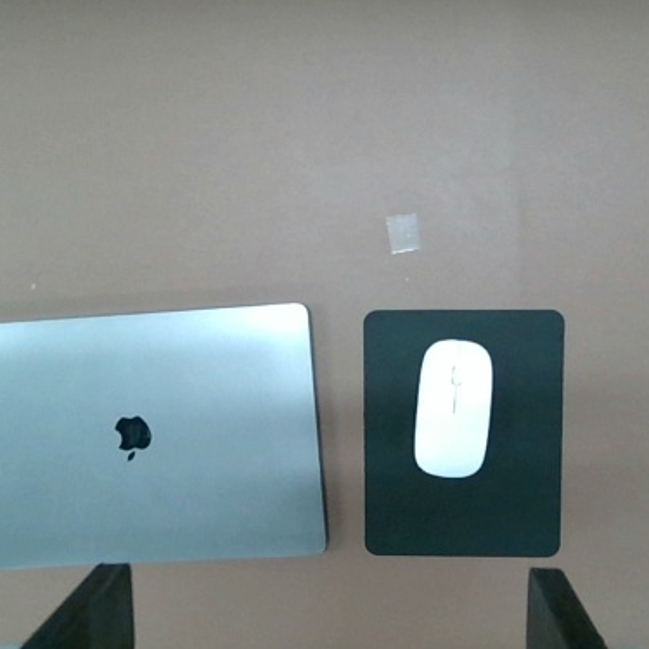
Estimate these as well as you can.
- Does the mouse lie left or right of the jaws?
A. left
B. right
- B
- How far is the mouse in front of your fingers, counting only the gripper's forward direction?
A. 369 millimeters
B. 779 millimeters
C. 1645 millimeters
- A
